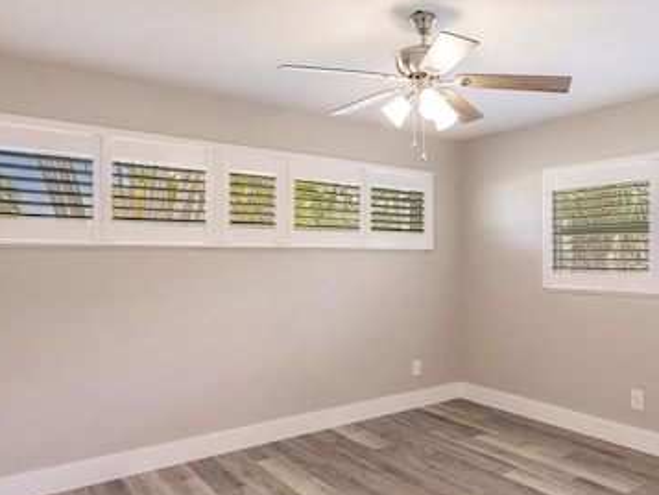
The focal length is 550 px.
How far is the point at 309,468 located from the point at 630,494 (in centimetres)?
196

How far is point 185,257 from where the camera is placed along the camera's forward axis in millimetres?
3855

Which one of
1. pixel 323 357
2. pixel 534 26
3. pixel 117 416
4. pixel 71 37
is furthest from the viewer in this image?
pixel 323 357

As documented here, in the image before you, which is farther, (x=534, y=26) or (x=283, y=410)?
(x=283, y=410)

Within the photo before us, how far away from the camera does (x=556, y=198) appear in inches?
166

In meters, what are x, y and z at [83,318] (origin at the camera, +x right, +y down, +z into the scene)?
(-1.41, 0.43, 3.56)

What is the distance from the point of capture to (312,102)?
4.04m

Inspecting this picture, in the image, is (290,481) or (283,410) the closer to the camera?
(290,481)

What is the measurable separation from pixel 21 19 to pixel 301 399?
2.90 meters

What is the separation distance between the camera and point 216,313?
397cm

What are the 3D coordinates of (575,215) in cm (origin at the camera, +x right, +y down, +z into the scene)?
(193, -25, 407)

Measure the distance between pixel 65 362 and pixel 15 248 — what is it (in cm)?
70

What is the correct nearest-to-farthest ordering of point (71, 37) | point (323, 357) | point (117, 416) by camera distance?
point (71, 37), point (117, 416), point (323, 357)

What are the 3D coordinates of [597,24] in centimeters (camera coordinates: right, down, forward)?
(127, -106, 246)

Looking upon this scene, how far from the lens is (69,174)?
352 centimetres

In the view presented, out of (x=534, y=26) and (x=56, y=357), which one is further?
(x=56, y=357)

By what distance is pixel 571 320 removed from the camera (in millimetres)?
4035

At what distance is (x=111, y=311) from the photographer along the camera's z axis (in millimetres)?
3639

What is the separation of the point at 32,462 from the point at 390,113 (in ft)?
9.15

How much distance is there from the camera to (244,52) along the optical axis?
3131 millimetres

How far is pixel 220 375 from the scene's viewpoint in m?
3.98

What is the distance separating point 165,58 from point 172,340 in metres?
1.74

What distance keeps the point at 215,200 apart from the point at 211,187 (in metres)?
0.09
